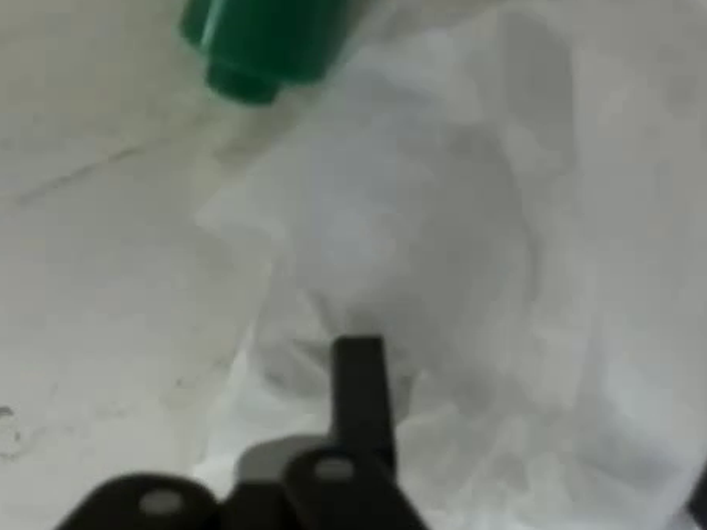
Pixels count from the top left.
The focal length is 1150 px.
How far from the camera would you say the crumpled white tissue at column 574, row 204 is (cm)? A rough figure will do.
16
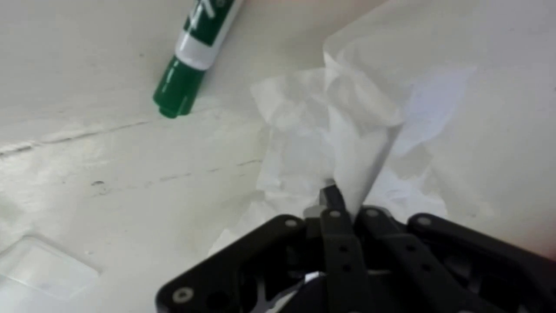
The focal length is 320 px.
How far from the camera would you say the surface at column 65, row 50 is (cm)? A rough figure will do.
14
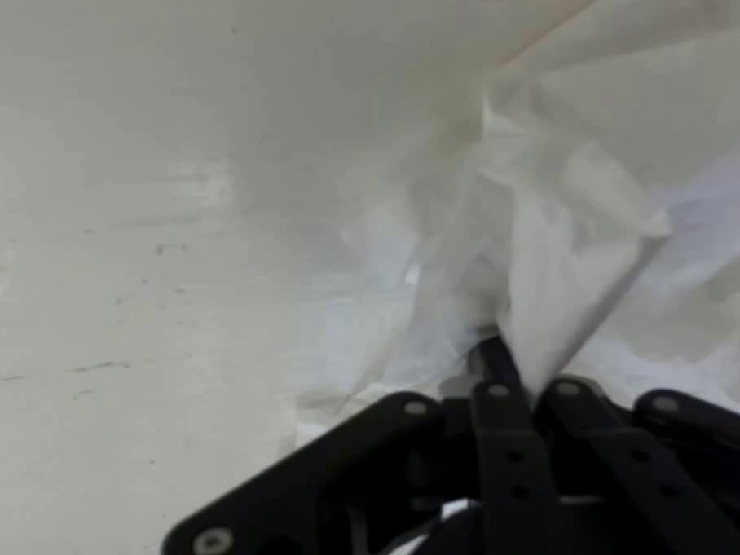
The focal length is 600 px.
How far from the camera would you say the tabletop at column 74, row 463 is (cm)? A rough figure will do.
18
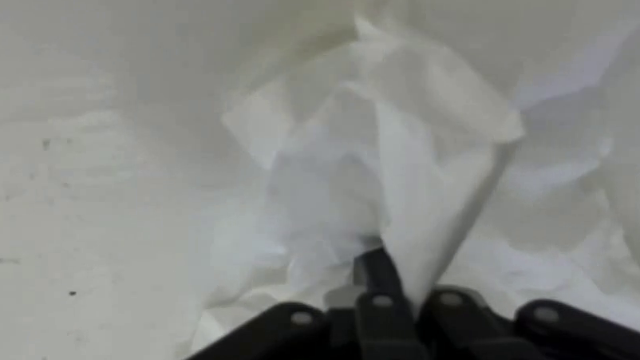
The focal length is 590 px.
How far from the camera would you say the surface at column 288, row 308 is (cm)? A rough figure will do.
12
